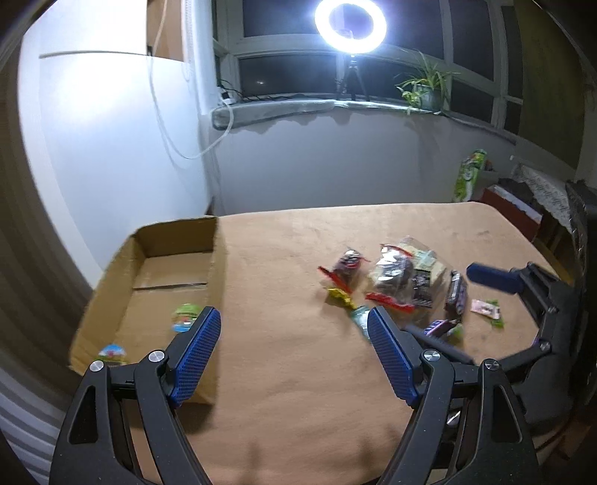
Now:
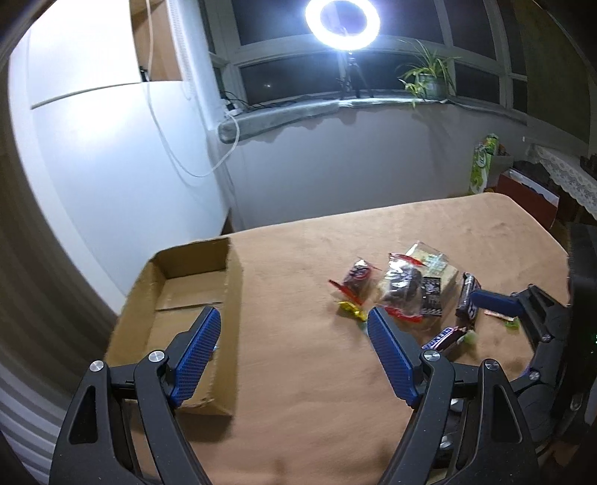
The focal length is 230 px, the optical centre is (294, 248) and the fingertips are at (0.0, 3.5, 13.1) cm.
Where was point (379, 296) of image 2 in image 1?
[370, 285]
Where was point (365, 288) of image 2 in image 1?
[355, 277]
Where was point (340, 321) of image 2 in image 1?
[329, 309]
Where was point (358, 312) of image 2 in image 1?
[349, 300]
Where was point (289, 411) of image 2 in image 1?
[275, 400]
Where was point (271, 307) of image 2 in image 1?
[256, 292]
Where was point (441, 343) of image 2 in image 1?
[432, 333]
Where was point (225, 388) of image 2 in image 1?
[208, 377]
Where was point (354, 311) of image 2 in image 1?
[344, 298]
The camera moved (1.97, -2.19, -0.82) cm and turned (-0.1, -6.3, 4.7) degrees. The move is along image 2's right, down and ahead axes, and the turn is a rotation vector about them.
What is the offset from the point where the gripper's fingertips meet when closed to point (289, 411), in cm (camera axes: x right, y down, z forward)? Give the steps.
In image 1: (275, 400)
Lens distortion: large, but it has little effect on this depth
Without the rotation = (275, 400) rotated by (0.1, 6.3, -4.7) degrees = (313, 399)
Parallax in x = 313 - 289 = 24 px
Pixels from centre = 313 - 294 = 19 px
Depth = (focal length × move right - pixels from centre × move ahead) / parallax = (230 × 1.97 - 19 × (-0.82)) / 24 = (453.1 - (-15.58)) / 24 = 468.68 / 24 = 19.5 cm
Right of the camera ≈ -0.5 cm
Down from the camera ≈ 17.0 cm
Offset = (right, down, depth) - fingertips = (-0.5, 17.0, 19.5) - (0.0, 3.5, 13.1) = (-0.5, 13.5, 6.4) cm
Between the fingers? no
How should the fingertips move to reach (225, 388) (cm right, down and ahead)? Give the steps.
In image 1: (208, 377)
Lens distortion: large, but it has little effect on this depth
Without the rotation = (208, 377) rotated by (0.1, 6.3, -4.7) degrees = (246, 378)
Parallax in x = 246 - 225 = 21 px
Pixels from centre = 246 - 294 = -48 px
Depth = (focal length × move right - pixels from centre × move ahead) / parallax = (230 × 1.97 - (-48) × (-0.82)) / 21 = (453.1 - 39.36) / 21 = 413.74 / 21 = 19.7 cm
Right of the camera ≈ -7.1 cm
Down from the camera ≈ 14.5 cm
Offset = (right, down, depth) - fingertips = (-7.1, 14.5, 19.7) - (0.0, 3.5, 13.1) = (-7.1, 11.0, 6.6) cm
Between the fingers? no
